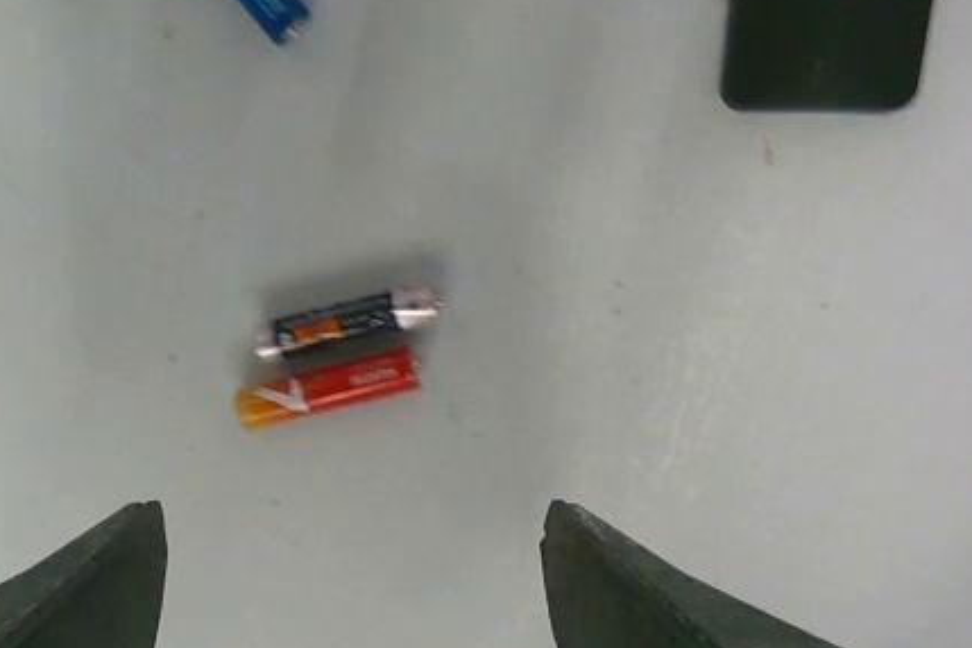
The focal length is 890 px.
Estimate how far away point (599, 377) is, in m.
0.204
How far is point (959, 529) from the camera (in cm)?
20.2
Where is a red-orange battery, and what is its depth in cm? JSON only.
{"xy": [381, 374], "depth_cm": 20.0}
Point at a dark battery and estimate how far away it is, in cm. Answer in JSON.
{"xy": [406, 307], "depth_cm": 19.7}
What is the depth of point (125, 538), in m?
0.126
